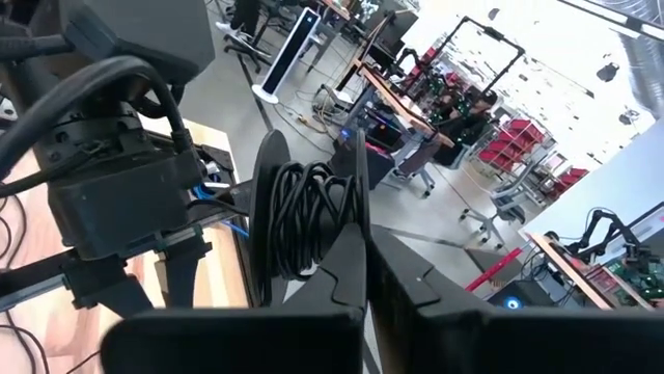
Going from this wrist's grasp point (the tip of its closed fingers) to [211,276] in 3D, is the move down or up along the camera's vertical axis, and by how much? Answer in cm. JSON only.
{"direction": "down", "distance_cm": 11.5}

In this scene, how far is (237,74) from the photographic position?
3365 millimetres

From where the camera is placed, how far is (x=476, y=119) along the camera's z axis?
3.318 m

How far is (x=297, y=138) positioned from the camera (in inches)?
120.01

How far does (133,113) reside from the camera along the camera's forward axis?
0.191 meters

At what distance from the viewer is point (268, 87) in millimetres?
3317

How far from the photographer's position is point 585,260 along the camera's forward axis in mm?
2517

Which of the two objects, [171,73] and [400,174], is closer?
[171,73]

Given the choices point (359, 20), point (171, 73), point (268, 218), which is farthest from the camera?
point (359, 20)

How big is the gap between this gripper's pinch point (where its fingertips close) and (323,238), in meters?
0.019

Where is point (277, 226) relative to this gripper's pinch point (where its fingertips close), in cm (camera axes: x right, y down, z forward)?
(-2.9, -0.3, 1.1)

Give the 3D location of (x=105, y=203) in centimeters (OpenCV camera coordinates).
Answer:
(-9.9, 0.8, 14.5)

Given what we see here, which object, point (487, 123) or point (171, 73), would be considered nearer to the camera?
point (171, 73)

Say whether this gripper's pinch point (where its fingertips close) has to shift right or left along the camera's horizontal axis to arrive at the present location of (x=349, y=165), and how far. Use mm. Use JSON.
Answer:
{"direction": "right", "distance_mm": 145}

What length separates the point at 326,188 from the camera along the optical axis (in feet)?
0.405

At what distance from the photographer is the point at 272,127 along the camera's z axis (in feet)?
9.599

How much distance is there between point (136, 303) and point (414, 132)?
128.23 inches

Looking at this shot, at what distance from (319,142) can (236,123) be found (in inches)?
34.78

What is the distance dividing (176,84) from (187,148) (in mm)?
35

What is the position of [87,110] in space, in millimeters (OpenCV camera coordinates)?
(-127, -39, 174)

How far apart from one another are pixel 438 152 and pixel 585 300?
1.740 m

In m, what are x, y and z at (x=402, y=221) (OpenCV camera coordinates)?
(0.646, 0.337, 3.029)

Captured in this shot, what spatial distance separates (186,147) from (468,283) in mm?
3147

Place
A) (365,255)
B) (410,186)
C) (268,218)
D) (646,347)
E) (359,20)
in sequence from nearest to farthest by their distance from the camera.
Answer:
(646,347) → (365,255) → (268,218) → (410,186) → (359,20)

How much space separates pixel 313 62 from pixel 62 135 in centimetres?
480.5

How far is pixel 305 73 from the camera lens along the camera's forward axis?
459.6cm

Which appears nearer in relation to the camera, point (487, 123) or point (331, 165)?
point (331, 165)
